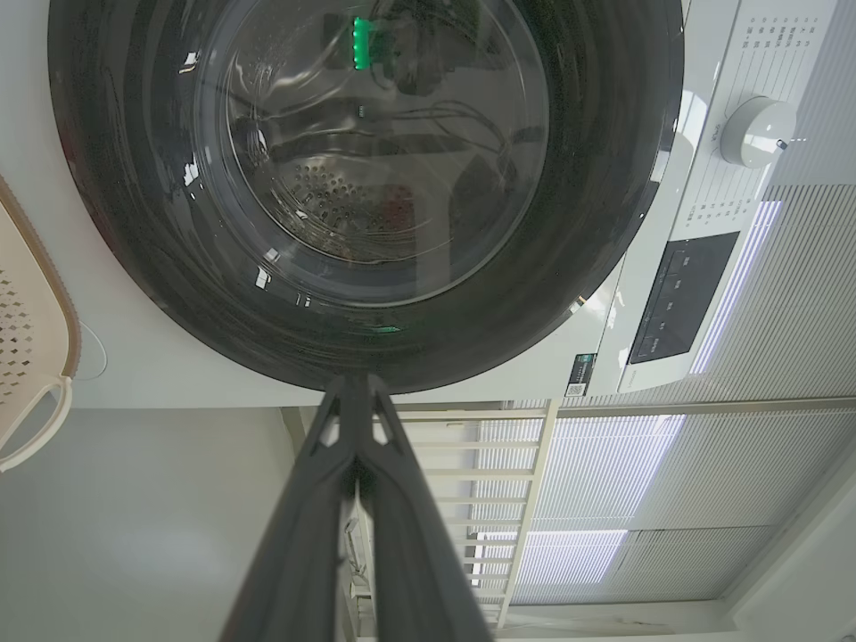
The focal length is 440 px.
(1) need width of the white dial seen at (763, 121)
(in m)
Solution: About 0.057 meters.
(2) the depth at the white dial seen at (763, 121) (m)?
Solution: About 0.345 meters.
